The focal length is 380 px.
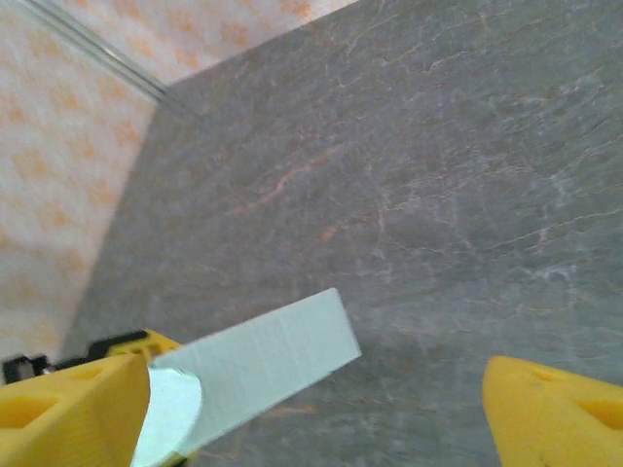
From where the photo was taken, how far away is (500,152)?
318 mm

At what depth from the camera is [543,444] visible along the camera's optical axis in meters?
0.07

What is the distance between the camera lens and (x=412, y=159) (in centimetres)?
37.0

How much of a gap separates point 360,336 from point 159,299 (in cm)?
34.2

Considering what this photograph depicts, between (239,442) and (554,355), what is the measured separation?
29.1 cm

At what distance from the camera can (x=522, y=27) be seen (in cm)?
34.9

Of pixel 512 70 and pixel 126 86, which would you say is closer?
pixel 512 70

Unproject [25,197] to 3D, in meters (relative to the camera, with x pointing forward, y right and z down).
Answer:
(0.666, -0.512, -0.057)

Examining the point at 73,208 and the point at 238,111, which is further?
the point at 73,208

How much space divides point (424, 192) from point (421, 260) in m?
0.07

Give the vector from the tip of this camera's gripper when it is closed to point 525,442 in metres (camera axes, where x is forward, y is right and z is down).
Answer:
(-0.016, 0.042, 0.008)

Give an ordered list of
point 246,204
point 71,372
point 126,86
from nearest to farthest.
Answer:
point 71,372 < point 246,204 < point 126,86

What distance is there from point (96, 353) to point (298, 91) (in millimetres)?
419

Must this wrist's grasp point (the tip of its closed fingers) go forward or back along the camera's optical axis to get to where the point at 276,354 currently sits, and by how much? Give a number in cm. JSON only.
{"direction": "forward", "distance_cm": 9.5}

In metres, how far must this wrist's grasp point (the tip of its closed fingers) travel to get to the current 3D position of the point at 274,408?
0.30

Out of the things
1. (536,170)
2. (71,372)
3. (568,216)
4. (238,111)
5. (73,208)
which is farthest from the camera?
(73,208)

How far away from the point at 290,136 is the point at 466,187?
252 millimetres

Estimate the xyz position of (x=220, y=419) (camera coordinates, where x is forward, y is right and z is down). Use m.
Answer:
(0.167, -0.042, 0.084)

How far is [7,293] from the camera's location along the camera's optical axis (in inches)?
25.46

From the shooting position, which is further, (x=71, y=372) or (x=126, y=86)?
(x=126, y=86)

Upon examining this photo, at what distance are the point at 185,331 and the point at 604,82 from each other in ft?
1.63

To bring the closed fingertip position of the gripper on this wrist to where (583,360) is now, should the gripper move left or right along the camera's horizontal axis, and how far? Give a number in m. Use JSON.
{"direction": "right", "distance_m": 0.168}

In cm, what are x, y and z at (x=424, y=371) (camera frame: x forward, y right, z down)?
(29.1, 8.4, 10.8)

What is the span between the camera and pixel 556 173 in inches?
11.25

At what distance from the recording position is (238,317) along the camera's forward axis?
1.428 ft

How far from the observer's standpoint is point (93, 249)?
2.465ft

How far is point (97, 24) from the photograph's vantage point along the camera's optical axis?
2.300 ft
